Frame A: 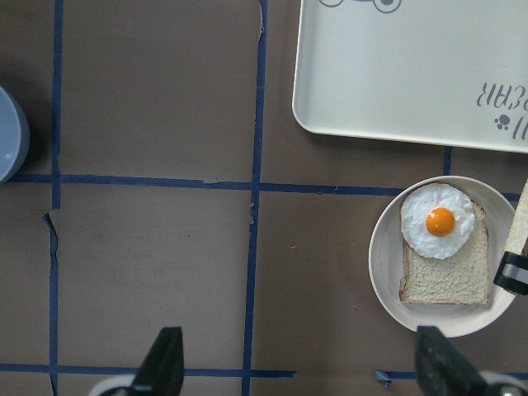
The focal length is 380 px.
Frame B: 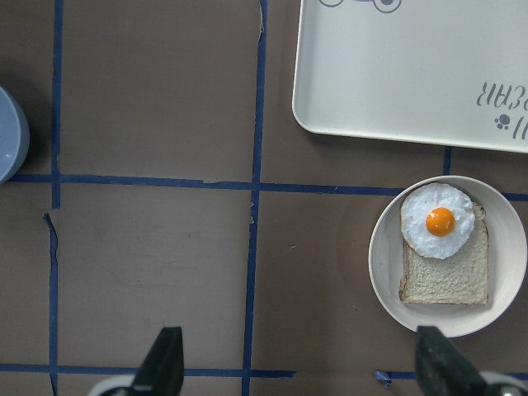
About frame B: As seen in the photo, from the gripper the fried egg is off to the right.
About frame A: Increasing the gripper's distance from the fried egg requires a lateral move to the left.
